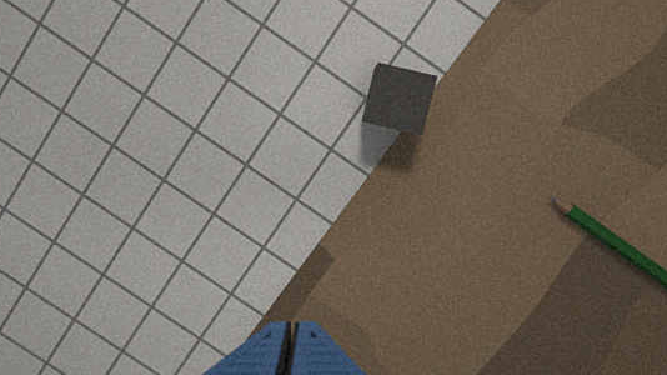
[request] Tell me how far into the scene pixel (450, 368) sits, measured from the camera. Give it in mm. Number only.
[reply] 262
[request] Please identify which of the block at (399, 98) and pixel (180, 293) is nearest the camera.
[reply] block at (399, 98)
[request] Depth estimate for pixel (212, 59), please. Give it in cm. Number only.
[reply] 24.1
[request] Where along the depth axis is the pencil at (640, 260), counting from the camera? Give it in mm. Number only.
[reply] 244
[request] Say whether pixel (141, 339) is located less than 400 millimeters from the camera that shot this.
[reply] yes
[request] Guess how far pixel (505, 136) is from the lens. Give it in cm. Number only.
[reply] 24.3
